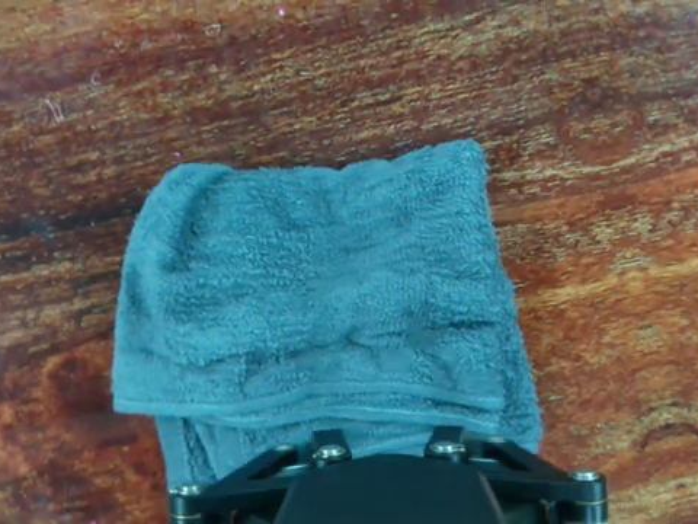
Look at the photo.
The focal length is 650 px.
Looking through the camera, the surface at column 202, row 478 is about 32 cm away.
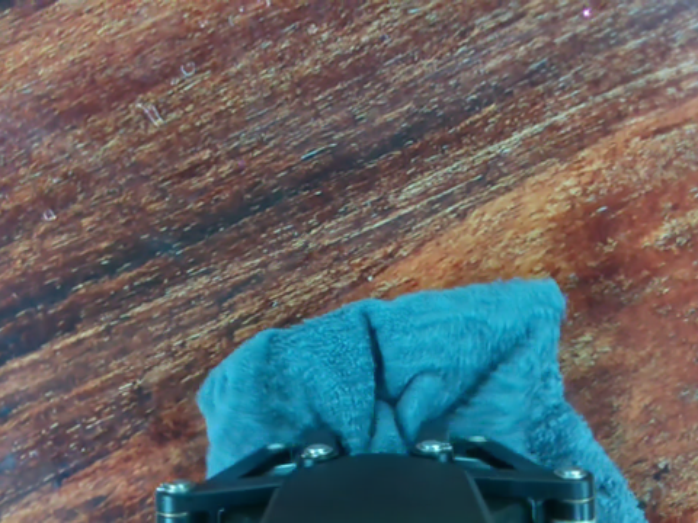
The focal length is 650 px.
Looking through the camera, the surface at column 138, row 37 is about 30 cm away.
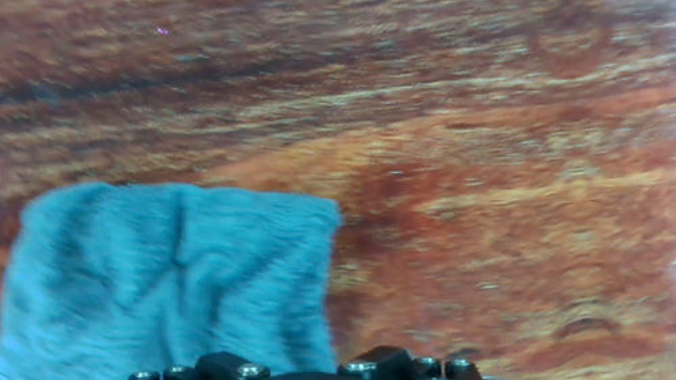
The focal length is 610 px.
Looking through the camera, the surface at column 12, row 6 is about 33 cm away.
